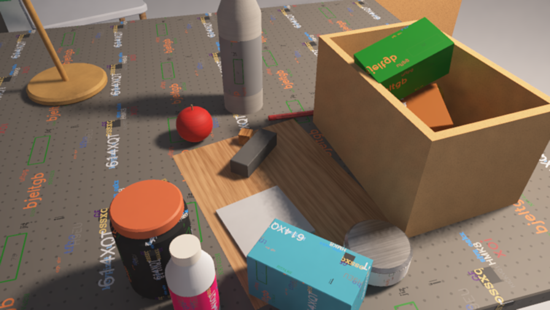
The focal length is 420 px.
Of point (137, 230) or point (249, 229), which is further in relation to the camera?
point (249, 229)

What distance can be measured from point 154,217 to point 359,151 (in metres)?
0.332

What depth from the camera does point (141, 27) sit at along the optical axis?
3.727 feet

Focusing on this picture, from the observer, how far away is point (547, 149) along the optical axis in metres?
0.734

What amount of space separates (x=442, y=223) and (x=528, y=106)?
0.633ft

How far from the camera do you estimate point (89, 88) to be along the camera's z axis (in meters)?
0.856

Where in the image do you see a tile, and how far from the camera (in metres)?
(259, 216), 0.608 metres

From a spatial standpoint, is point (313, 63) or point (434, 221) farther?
point (313, 63)

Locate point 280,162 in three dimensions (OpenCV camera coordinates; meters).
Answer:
(0.010, 0.013, 0.707)

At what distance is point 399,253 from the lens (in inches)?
20.47

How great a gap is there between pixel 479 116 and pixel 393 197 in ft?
0.672

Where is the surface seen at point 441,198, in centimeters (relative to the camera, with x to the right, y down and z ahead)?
(21.8, 5.7, 55.4)

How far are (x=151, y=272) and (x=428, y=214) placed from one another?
358 millimetres

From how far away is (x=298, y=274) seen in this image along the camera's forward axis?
1.478 feet

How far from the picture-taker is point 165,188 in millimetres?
478

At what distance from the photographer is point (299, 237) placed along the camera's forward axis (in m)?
0.489

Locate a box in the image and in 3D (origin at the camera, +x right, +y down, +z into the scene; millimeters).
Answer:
[305, 271], at (33, 124, 453)

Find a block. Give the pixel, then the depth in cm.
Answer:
[253,152], 68.4 cm

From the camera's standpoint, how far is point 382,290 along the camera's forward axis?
1.707ft
